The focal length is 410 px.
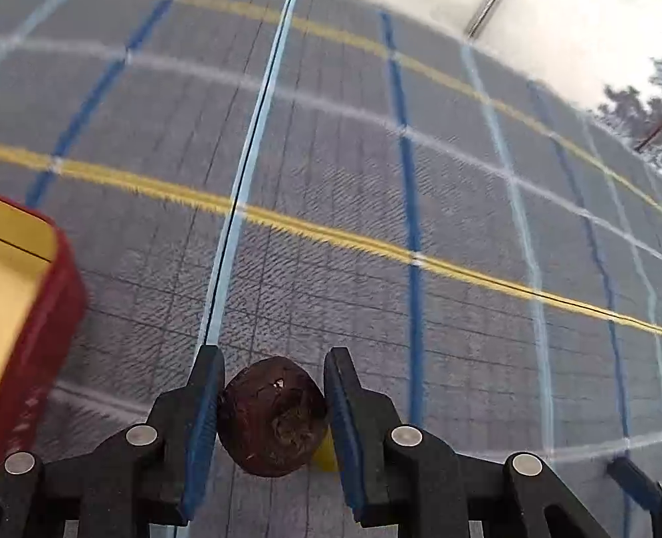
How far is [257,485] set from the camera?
0.15 metres

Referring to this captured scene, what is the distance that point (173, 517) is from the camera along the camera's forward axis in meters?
0.06

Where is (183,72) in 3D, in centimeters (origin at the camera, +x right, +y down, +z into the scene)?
(-9.6, -13.3, 23.9)

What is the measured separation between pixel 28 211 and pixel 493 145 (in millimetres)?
341

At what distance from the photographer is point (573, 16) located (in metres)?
0.60

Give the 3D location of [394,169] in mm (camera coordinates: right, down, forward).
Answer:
(43, -65, 262)

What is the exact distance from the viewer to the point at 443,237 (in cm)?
25.0

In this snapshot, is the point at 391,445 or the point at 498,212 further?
the point at 498,212

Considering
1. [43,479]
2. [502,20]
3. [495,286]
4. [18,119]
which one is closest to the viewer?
[43,479]

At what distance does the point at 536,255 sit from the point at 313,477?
225mm

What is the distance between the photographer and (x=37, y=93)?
0.19 m

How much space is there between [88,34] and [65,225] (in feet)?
0.58

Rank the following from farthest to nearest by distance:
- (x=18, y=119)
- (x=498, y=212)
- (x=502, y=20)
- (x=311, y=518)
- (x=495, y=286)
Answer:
(x=502, y=20) > (x=498, y=212) > (x=495, y=286) > (x=18, y=119) > (x=311, y=518)

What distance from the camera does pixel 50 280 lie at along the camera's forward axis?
0.11 meters

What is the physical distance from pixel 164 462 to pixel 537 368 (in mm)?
234

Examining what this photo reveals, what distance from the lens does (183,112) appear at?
0.22 m

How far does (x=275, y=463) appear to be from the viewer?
0.11 meters

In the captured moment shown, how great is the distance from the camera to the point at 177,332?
0.17 m

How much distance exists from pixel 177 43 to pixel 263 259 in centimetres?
18.7

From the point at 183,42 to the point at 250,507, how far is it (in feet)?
0.98

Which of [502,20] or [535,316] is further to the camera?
[502,20]

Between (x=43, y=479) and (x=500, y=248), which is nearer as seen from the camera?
(x=43, y=479)

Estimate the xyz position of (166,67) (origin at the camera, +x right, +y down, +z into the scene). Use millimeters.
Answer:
(-108, -137, 236)
